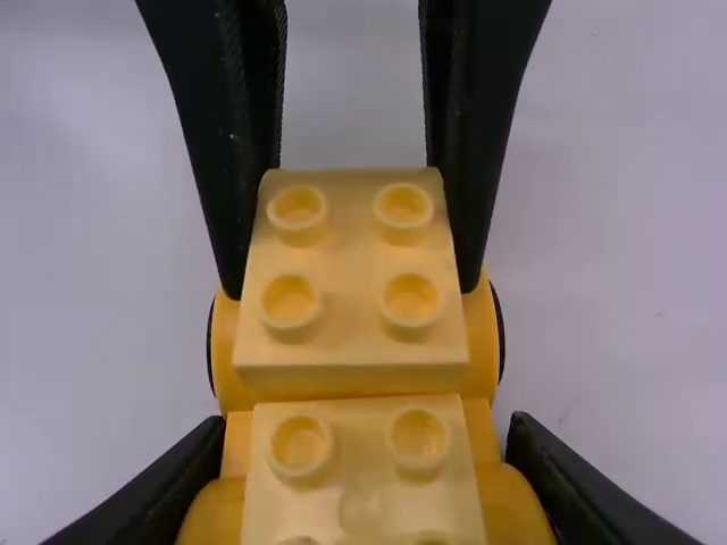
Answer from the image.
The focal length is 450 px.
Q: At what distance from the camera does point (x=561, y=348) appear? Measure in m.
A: approx. 0.118 metres
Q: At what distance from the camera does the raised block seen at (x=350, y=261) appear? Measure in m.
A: approx. 0.071 metres
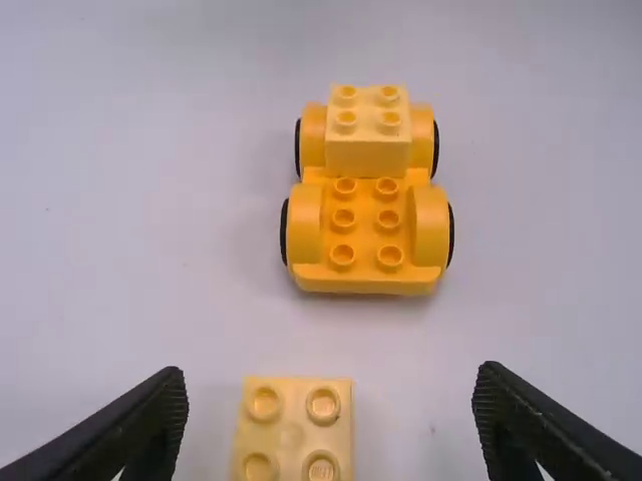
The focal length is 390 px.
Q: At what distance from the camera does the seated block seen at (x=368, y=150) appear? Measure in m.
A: approx. 0.146 metres
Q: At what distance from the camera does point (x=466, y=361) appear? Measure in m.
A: approx. 0.135 metres
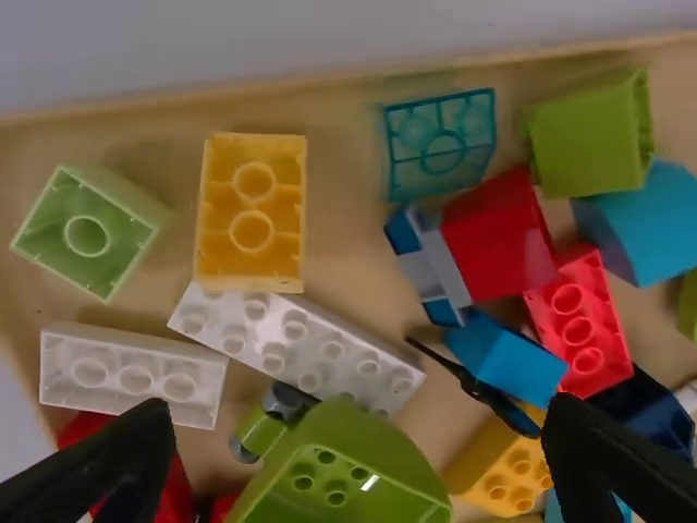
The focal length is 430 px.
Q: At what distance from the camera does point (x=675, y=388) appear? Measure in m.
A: approx. 0.205 metres
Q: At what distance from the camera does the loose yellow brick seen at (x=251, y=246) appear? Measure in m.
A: approx. 0.129 metres
